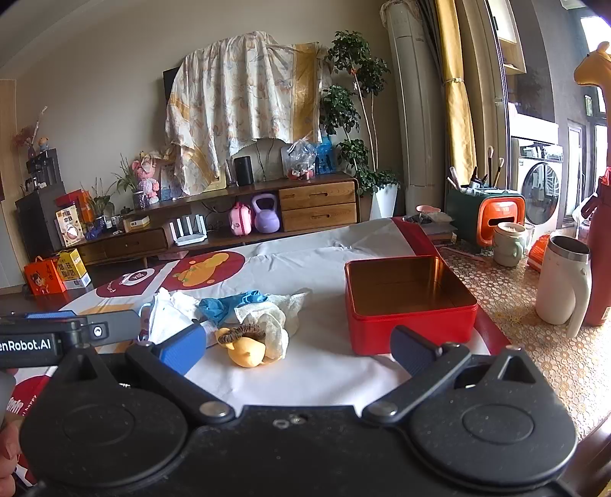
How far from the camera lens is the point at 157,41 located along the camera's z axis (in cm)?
157.5

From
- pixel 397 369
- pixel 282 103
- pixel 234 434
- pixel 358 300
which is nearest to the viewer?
pixel 234 434

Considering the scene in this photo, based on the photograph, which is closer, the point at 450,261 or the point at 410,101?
the point at 450,261

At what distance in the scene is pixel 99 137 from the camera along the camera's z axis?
183.6 cm

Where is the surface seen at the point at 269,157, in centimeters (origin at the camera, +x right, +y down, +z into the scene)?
(-23.2, -79.4, 208.9)

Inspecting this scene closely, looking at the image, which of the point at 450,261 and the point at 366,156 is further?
the point at 366,156

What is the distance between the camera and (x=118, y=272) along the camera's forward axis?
2.010 meters

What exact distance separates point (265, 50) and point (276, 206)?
117.3cm

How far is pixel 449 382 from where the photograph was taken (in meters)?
0.068

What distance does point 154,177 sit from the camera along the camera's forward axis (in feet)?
6.581

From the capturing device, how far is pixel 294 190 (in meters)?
1.838

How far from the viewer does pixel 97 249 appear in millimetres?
1894

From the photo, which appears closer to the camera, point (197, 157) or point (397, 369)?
point (397, 369)

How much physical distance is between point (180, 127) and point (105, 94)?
944 millimetres

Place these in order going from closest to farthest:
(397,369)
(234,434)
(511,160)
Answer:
(234,434), (397,369), (511,160)

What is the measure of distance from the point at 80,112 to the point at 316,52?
2.102 metres

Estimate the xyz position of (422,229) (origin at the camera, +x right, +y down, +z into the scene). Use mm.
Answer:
(286, -72, 623)

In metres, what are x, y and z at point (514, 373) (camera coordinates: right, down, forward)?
(0.071, 0.037, 0.068)

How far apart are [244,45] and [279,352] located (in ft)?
6.906

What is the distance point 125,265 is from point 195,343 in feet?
7.851

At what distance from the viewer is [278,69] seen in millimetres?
1716

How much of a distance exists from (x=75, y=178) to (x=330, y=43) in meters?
2.474

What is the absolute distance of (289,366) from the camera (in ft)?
1.252
